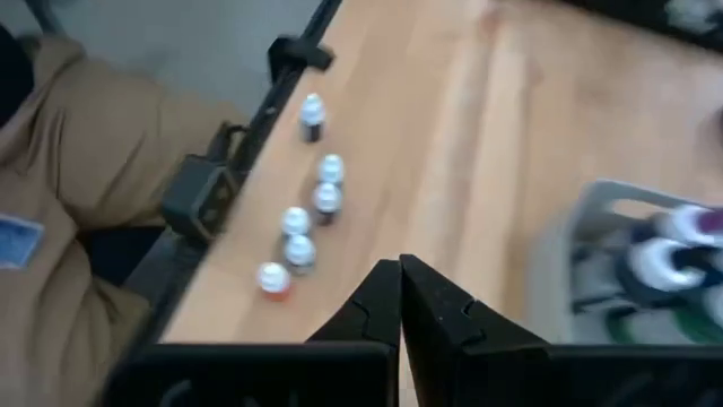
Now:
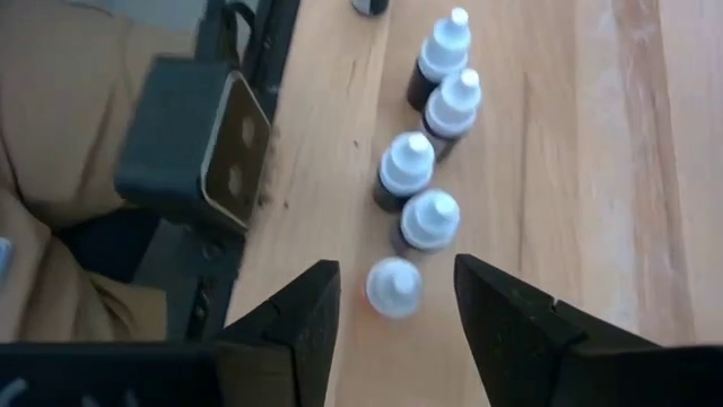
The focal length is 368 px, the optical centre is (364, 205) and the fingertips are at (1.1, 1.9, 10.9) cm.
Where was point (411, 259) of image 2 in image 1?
[286, 266]
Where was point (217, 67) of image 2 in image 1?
[213, 164]
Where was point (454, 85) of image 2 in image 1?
[327, 187]
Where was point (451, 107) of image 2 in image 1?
[320, 197]
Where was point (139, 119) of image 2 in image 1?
[174, 180]
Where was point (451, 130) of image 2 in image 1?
[322, 208]
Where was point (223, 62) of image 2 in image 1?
[216, 162]
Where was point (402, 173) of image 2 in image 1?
[287, 224]
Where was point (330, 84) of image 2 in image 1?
[279, 171]
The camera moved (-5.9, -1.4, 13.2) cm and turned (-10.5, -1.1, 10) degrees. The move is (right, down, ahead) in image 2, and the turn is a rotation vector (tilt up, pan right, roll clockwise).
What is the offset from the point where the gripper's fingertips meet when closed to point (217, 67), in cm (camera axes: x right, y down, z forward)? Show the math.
In image 1: (213, 164)
Lens distortion: small
Without the rotation = (213, 164) rotated by (10.5, 1.1, -10) degrees = (206, 122)
Disparity in y = 122 - 67 = 55 px
Pixels from centre = 122 - 205 = -83 px
Depth = (focal length × move down - pixels from centre × move ahead) / disparity = (368 × (-1.4) - (-83) × 13.2) / 55 = (-515.2 - (-1095.6)) / 55 = 580.4 / 55 = 10.6 cm
Right of the camera = (x - centre x) × depth / focal length = (217 - 364) × 10.6 / 368 = -4.2 cm
Down from the camera = (y - centre y) × depth / focal length = (67 - 205) × 10.6 / 368 = -4.0 cm
Offset = (right, down, depth) - fingertips = (-4.2, -4.0, 10.6) - (1.1, 1.9, 10.9) = (-5.3, -5.9, -0.3) cm
Between the fingers? no
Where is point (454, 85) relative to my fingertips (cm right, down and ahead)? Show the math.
In image 1: (327, 187)
Lens distortion: small
Without the rotation = (327, 187) rotated by (10.5, 1.1, -10) degrees = (325, 125)
Disparity in x = 325 - 454 = -129 px
Pixels from centre = 325 - 364 = -39 px
Depth = (focal length × move right - pixels from centre × move ahead) / disparity = (368 × (-5.9) - (-39) × 13.2) / (-129) = (-2171.2 - (-514.8)) / (-129) = -1656.4 / (-129) = 12.8 cm
Right of the camera = (x - centre x) × depth / focal length = (454 - 364) × 12.8 / 368 = 3.1 cm
Down from the camera = (y - centre y) × depth / focal length = (85 - 205) × 12.8 / 368 = -4.2 cm
Offset = (right, down, depth) - fingertips = (3.1, -4.2, 12.8) - (1.1, 1.9, 10.9) = (2.0, -6.1, 1.9) cm
Between the fingers? no
